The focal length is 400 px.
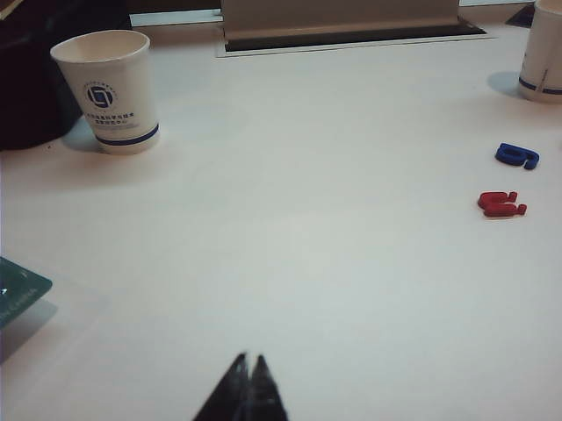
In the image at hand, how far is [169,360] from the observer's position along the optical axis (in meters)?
0.205

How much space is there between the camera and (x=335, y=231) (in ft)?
0.896

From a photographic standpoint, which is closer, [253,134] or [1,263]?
[1,263]

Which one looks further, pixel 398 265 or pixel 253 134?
pixel 253 134

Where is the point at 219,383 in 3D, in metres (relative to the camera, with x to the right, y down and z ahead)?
(-0.033, 0.084, 0.195)

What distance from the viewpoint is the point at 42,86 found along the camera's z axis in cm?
34.5

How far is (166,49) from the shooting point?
0.551m

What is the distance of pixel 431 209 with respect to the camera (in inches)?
11.38

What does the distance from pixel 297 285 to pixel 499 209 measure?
0.508ft

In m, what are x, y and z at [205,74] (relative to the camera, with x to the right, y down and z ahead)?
(-0.099, -0.164, 0.481)

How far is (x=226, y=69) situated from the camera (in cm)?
49.4

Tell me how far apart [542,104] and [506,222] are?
0.204 metres

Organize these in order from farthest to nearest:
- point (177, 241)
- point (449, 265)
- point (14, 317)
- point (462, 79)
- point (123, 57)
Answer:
point (462, 79) > point (123, 57) > point (177, 241) > point (449, 265) > point (14, 317)

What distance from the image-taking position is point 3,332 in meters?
0.219

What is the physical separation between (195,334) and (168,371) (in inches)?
0.90

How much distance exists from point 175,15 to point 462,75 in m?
0.431

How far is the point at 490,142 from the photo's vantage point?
1.166 feet

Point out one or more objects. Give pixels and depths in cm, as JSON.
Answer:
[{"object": "like cup", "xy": [106, 88], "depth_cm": 30.6}, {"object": "blue letter", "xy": [517, 155], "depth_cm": 33.4}, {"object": "darker red letter", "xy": [502, 204], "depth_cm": 28.3}]
